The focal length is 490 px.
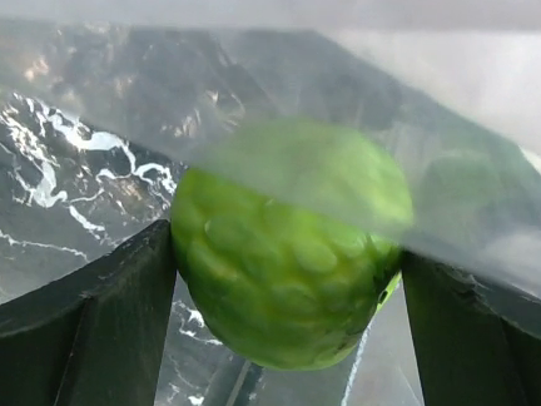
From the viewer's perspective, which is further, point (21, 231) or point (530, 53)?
point (21, 231)

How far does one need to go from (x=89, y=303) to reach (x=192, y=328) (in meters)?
0.280

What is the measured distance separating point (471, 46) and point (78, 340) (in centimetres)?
15.9

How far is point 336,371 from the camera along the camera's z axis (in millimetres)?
473

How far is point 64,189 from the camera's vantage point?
28.9cm

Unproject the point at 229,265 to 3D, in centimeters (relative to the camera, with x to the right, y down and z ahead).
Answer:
(-0.9, 1.5, 11.8)

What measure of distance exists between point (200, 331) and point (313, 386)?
0.484ft

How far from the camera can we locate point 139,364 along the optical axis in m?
0.107

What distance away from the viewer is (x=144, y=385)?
0.368ft

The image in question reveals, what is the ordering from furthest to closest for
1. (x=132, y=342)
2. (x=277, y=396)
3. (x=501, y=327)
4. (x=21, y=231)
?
1. (x=277, y=396)
2. (x=21, y=231)
3. (x=132, y=342)
4. (x=501, y=327)

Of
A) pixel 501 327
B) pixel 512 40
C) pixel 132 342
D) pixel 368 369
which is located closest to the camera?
pixel 501 327

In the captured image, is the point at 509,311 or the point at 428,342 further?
the point at 428,342

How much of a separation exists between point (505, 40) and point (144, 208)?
24.0 centimetres

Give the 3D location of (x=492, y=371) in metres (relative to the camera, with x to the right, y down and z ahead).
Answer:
(0.035, 0.027, 0.077)

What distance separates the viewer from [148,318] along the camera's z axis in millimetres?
112

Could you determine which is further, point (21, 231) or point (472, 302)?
point (21, 231)

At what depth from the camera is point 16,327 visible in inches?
2.76

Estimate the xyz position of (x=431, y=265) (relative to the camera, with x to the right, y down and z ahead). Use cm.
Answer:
(3.7, 1.4, 11.1)

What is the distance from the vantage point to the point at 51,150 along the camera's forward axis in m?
0.285

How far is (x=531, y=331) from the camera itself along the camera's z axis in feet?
0.228

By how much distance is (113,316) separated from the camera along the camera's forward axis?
0.091 metres

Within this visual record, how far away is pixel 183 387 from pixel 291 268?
0.268 meters

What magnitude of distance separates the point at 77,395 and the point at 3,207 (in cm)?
22.0
